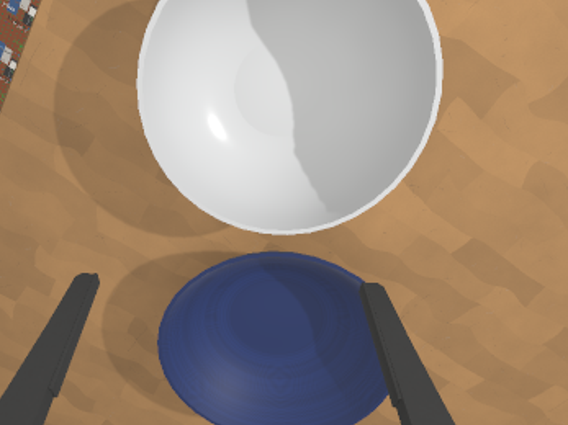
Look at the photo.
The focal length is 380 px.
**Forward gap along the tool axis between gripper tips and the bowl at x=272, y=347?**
Approx. 4.6 inches

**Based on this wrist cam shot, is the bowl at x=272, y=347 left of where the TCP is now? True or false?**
False

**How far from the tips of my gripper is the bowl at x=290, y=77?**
Approx. 7.1 inches

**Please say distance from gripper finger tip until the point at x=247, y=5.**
Approx. 7.2 inches

